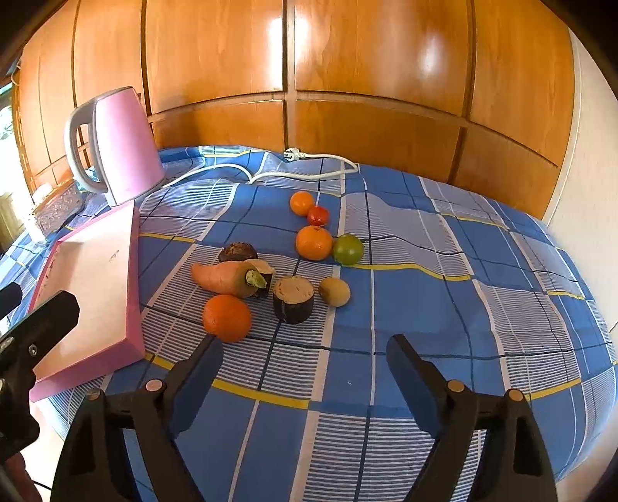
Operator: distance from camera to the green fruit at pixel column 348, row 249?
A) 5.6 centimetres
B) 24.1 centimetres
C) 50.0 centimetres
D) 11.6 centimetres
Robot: B
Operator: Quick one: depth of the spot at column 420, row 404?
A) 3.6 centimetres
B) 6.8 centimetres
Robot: B
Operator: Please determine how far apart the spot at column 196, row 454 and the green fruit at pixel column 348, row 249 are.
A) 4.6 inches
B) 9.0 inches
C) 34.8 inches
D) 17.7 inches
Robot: B
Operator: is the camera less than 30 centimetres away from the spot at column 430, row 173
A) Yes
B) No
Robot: B
